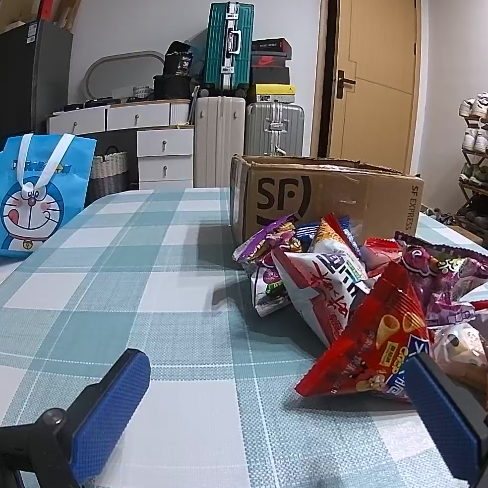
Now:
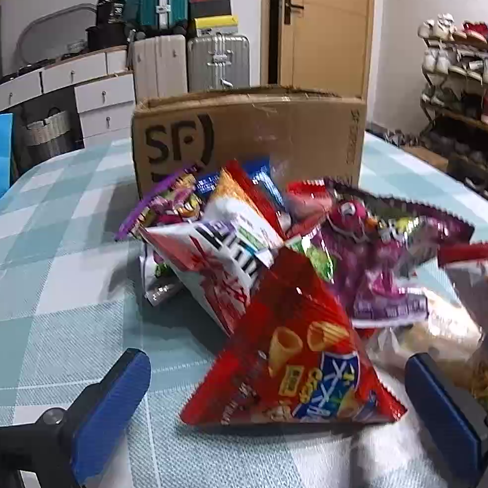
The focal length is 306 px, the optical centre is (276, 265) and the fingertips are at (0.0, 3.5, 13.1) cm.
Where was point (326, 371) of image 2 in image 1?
[410, 349]
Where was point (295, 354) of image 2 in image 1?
[395, 332]
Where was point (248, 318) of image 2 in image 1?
[363, 310]
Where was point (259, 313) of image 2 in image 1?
[371, 305]
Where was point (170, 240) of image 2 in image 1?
[298, 262]
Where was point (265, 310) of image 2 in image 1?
[376, 303]
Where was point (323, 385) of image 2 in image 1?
[407, 361]
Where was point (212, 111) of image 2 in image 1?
[311, 174]
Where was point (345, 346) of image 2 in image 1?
[423, 333]
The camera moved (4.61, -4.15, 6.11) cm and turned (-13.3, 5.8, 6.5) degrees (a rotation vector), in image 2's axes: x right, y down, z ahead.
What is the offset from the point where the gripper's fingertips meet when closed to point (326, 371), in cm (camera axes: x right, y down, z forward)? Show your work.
Same point in image 1: (410, 349)
Lens distortion: large, but it has little effect on this depth
With the camera's turn undone = (410, 349) rotated by (13.3, -5.8, -6.5) degrees = (375, 262)
Shift in y = 262 - 371 = -109 px
Pixels from centre = 262 - 265 = -3 px
Depth = (focal length * move down - pixels from centre * move ahead) / shift = (306 * (-4.15) - (-3) * 6.11) / (-109) = (-1269.9 - (-18.33)) / (-109) = -1251.57 / (-109) = 11.5 cm
Right of the camera: about 2.0 cm
Down from the camera: about 4.2 cm
From the fingertips = (right, down, depth) - fingertips = (2.0, 4.2, 11.5) - (0.0, 3.5, 13.1) = (2.0, 0.7, -1.6) cm
Between the fingers? maybe
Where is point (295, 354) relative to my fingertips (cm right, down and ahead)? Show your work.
Same point in image 1: (395, 332)
Lens distortion: large, but it has little effect on this depth
With the camera's turn undone = (395, 332) rotated by (13.3, -5.8, -6.5) degrees = (361, 248)
Shift in y = 248 - 354 = -106 px
Pixels from centre = 248 - 265 = -17 px
Depth = (focal length * move down - pixels from centre * move ahead) / shift = (306 * (-4.15) - (-17) * 6.11) / (-106) = (-1269.9 - (-103.87)) / (-106) = -1166.03 / (-106) = 11.0 cm
Right of the camera = (x - centre x) * depth / focal length = (295 - 276) * 11.0 / 306 = 0.7 cm
Down from the camera = (y - centre y) * depth / focal length = (354 - 265) * 11.0 / 306 = 3.2 cm
From the fingertips = (right, down, depth) - fingertips = (0.7, 3.2, 11.0) - (0.0, 3.5, 13.1) = (0.7, -0.3, -2.1) cm
Between the fingers? yes
